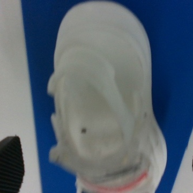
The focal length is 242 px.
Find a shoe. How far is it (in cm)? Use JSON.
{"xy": [105, 102], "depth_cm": 12.6}
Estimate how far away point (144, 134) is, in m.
0.14
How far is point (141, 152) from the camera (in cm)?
13.6
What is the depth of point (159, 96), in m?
0.13
